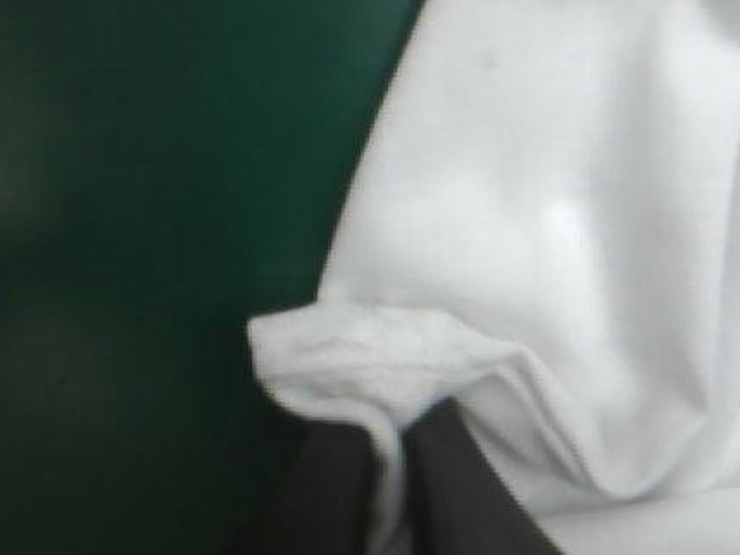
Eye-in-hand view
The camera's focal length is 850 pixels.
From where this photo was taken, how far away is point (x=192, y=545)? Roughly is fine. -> 0.14 m
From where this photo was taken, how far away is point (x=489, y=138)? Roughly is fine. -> 0.11 m
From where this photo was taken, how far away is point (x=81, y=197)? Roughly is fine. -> 0.11 m
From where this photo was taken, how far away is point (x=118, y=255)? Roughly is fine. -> 0.12 m
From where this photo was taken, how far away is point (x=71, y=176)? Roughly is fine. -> 0.11 m
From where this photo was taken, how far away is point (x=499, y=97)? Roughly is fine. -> 0.11 m
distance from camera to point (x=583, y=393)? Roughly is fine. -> 0.12 m
